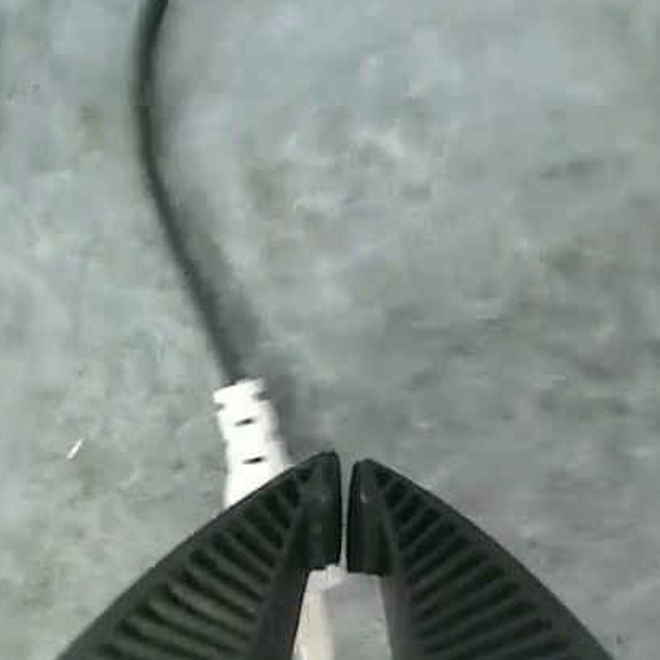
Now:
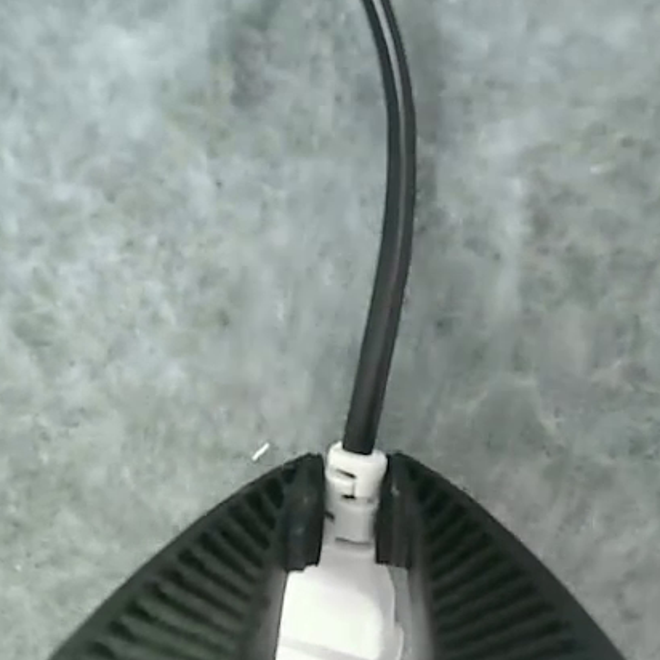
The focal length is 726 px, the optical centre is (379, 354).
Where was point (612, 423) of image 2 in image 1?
[390, 366]
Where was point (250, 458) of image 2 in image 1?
[64, 462]
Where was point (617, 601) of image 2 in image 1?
hidden
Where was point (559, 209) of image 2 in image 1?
[290, 178]
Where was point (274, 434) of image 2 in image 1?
[81, 435]
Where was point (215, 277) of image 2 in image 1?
out of view
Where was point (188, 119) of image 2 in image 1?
out of view
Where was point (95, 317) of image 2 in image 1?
out of view
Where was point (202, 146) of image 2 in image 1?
out of view
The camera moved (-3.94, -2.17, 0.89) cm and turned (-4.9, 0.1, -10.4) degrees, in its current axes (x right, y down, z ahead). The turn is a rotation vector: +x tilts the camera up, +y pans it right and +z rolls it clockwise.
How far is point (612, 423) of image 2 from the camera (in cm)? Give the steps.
In image 1: (390, 366)
Lens distortion: small
With the camera's turn undone = (390, 366) rotated by (4.9, -0.1, 10.4) degrees = (392, 306)
Disparity in x = 392 - 612 = -220 px
Pixels from centre = 392 - 379 = 13 px
Depth = (focal length * move right - pixels from centre * move ahead) / disparity = (726 * (-3.94) - 13 * 0.89) / (-220) = (-2860.44 - 11.57) / (-220) = -2872.01 / (-220) = 13.1 cm
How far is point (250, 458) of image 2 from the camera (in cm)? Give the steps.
In image 1: (64, 462)
Lens distortion: small
With the camera's turn undone = (64, 462) rotated by (4.9, -0.1, 10.4) degrees = (56, 341)
Disparity in x = 56 - 250 = -194 px
Pixels from centre = 56 - 379 = -323 px
Depth = (focal length * move right - pixels from centre * move ahead) / disparity = (726 * (-3.94) - (-323) * 0.89) / (-194) = (-2860.44 - (-287.47)) / (-194) = -2572.97 / (-194) = 13.3 cm
